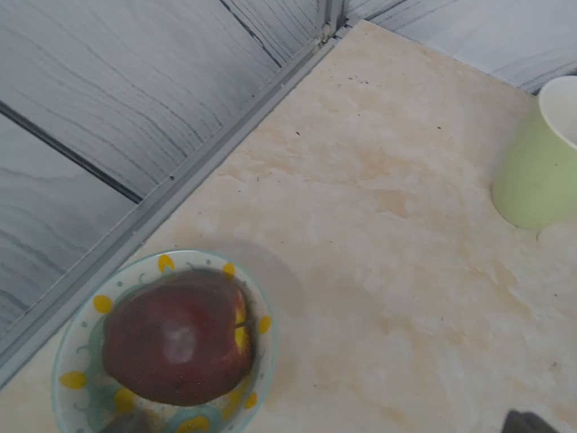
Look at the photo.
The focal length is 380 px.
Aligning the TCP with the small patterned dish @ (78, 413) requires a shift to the left.
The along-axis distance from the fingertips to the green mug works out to 18 centimetres.
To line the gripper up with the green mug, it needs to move 17 centimetres right.
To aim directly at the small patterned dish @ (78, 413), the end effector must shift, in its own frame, down.
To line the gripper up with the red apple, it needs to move 7 centimetres left.
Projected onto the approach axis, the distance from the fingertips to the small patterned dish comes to 7 centimetres.
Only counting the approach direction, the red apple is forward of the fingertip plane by 8 centimetres.
